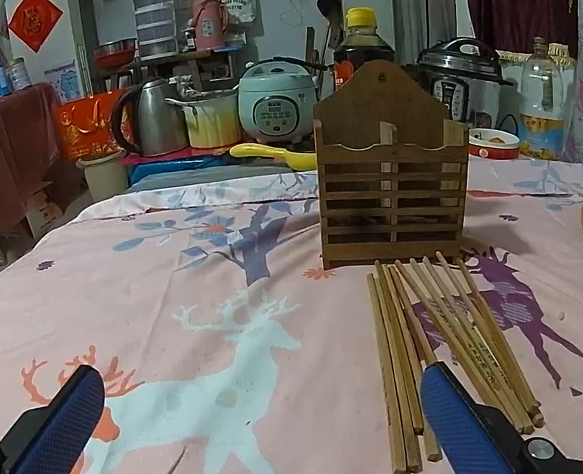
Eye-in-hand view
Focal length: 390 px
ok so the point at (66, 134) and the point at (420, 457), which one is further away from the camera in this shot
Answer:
the point at (66, 134)
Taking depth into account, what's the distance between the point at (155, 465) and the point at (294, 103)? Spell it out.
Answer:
ninety-one centimetres
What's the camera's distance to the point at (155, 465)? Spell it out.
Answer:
seventeen centimetres
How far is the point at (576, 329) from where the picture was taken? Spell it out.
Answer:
twenty-five centimetres
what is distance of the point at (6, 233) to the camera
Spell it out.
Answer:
one hundred forty-five centimetres
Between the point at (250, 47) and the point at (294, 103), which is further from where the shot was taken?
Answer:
the point at (250, 47)
